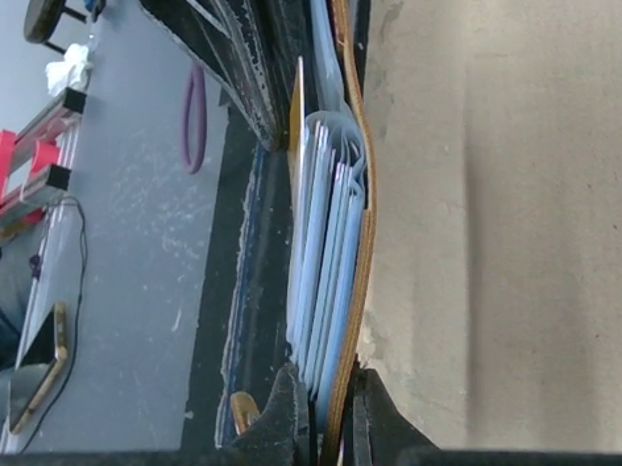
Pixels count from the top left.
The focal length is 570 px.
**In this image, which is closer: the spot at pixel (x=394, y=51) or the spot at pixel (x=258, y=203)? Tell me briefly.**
The spot at pixel (x=394, y=51).

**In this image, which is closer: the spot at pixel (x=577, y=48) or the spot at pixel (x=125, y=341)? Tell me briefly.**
The spot at pixel (x=577, y=48).

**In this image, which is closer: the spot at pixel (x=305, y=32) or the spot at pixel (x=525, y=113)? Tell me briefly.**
The spot at pixel (x=305, y=32).

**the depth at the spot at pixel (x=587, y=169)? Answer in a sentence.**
Its depth is about 21.7cm.

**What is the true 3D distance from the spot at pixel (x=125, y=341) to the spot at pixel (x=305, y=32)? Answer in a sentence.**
It comes to 40.3cm.

